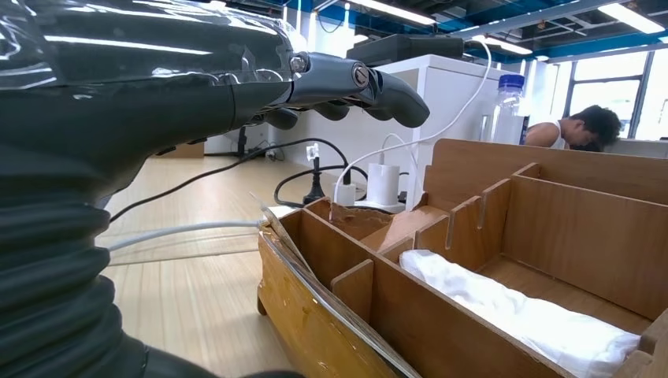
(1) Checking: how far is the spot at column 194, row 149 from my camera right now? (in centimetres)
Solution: 134.0 centimetres
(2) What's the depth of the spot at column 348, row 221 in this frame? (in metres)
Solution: 0.285 metres
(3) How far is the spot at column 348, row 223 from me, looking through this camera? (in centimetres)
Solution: 28.5 centimetres
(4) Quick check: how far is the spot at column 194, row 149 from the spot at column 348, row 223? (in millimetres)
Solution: 1217 millimetres
